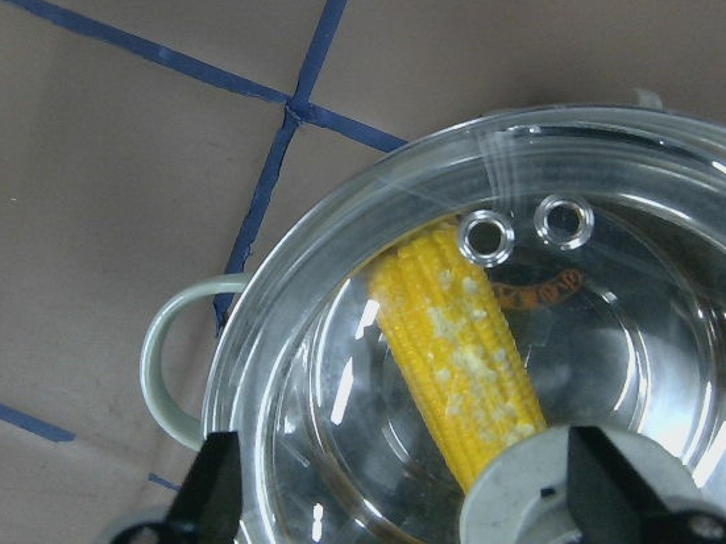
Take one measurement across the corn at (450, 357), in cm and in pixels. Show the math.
Real size ≈ 4.7 cm
Edges: (405, 379), (509, 331)
Size in the image = √((509 − 405)² + (379 − 331)²) = 115 px
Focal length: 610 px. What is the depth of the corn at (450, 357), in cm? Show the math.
Depth = focal length × real size / size in the image = 610 × 4.7 / 115 = 24.9 cm
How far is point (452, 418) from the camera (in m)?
0.249
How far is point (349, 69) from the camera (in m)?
0.328
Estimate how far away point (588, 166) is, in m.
0.198
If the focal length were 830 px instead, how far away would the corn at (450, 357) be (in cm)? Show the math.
Depth = focal length × real size / size in the image = 830 × 4.7 / 115 = 33.9 cm
